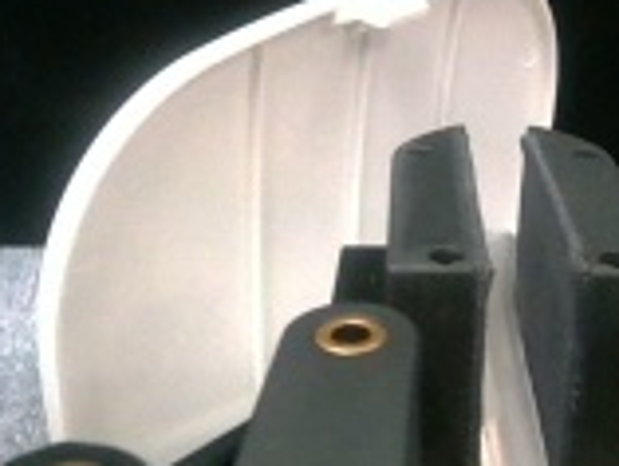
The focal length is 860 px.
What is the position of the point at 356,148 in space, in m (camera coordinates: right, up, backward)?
(0.011, 0.020, -0.198)

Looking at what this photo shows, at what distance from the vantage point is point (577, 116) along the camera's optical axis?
4.153 ft

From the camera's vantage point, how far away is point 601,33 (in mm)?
1181

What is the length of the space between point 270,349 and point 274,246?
0.088 feet

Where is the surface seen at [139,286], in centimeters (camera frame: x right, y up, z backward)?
(-3.1, -1.0, -16.4)

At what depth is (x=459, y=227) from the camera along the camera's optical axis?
8.7cm

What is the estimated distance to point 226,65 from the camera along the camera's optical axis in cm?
15.7

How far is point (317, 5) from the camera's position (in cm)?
16.9

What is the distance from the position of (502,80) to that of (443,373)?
0.551ft

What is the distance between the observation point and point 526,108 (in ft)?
0.809

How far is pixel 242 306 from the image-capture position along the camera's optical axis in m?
0.190

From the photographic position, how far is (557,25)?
3.840ft

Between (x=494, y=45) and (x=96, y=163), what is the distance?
4.80 inches

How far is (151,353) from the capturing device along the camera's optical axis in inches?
6.87

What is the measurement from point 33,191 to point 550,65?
1113 mm

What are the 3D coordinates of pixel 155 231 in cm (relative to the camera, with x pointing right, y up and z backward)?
(-2.8, 0.1, -16.2)

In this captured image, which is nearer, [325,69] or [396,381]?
[396,381]

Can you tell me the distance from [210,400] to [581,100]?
116.6 cm
